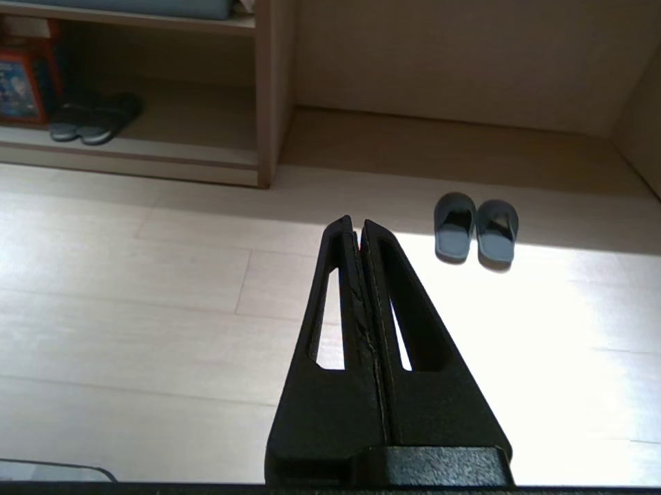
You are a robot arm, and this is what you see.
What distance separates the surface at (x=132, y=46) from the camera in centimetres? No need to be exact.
About 150 cm.
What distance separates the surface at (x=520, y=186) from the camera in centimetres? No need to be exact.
About 136 cm.
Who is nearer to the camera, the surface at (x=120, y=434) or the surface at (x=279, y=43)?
The surface at (x=120, y=434).
